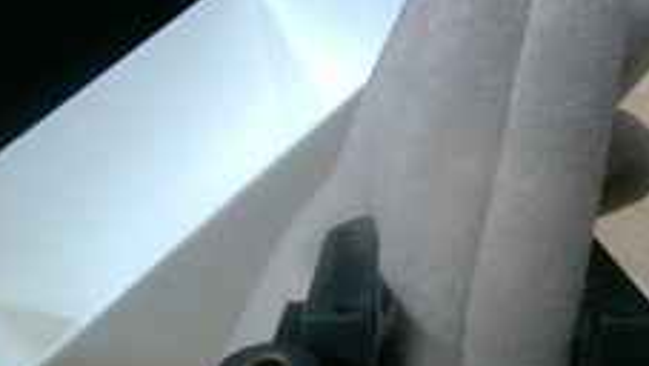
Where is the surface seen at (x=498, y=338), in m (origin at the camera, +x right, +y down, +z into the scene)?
(0.022, 0.019, 0.074)

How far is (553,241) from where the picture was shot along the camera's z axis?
0.07 meters

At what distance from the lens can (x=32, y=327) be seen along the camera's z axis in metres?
0.42

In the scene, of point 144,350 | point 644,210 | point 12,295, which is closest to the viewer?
point 144,350

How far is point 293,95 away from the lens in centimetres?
49.0

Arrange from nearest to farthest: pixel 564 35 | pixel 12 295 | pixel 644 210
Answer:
1. pixel 564 35
2. pixel 644 210
3. pixel 12 295

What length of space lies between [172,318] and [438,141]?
0.654 ft

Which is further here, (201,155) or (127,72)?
(201,155)

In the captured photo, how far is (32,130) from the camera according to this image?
416 millimetres

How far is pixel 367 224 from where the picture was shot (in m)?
0.10

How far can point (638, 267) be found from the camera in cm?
29.9

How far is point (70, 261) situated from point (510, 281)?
0.42 meters

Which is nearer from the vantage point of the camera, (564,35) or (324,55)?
(564,35)

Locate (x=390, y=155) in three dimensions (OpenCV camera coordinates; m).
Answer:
(0.010, -0.004, 0.090)

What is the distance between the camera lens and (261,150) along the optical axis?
49.0 centimetres

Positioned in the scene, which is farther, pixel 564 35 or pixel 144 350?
pixel 144 350

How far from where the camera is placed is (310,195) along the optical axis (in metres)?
0.27

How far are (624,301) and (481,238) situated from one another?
19 millimetres

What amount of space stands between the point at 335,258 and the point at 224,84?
0.39 metres

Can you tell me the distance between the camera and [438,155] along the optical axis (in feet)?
0.26

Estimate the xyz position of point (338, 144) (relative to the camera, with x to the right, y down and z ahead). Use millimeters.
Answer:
(7, -16, 266)

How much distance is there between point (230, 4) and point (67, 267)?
213mm
